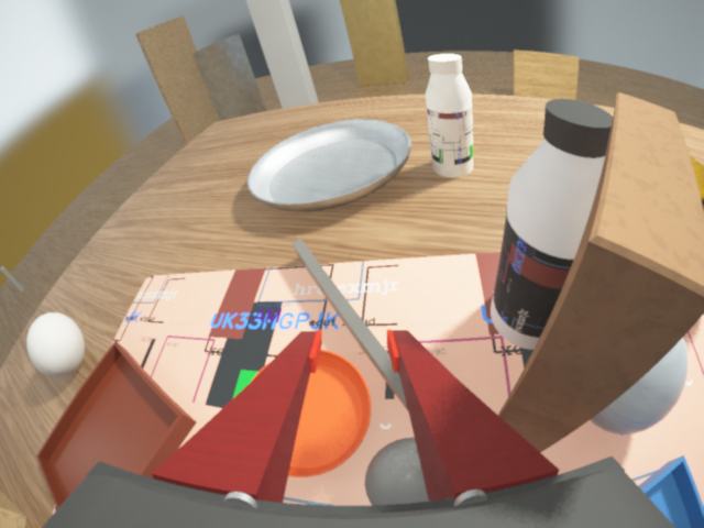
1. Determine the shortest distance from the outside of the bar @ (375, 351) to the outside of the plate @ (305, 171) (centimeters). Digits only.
3.9
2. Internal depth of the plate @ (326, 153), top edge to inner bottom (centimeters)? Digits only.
2.2
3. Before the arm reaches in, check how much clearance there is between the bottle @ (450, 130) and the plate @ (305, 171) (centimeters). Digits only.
2.1
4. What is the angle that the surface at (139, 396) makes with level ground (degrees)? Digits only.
0
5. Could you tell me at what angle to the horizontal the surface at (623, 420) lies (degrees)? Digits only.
77
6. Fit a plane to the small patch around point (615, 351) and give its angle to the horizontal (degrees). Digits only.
90
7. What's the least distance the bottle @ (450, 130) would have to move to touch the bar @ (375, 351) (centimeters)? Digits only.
15.9
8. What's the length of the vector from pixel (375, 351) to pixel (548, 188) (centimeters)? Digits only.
12.5
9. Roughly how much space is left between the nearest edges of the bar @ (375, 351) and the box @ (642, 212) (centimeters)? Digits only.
3.7
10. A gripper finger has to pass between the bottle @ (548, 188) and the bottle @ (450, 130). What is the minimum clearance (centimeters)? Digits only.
14.2
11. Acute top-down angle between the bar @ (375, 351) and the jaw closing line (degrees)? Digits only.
60
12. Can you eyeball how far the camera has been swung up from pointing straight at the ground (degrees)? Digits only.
45
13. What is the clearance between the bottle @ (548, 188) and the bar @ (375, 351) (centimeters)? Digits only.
6.7
